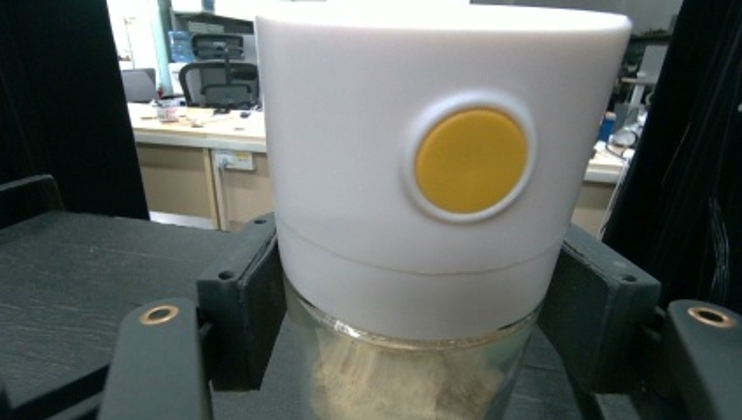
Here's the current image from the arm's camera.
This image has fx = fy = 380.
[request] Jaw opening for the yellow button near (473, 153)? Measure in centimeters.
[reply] roughly 1.5 centimeters
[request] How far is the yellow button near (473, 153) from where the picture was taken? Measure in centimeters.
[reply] roughly 4.9 centimeters
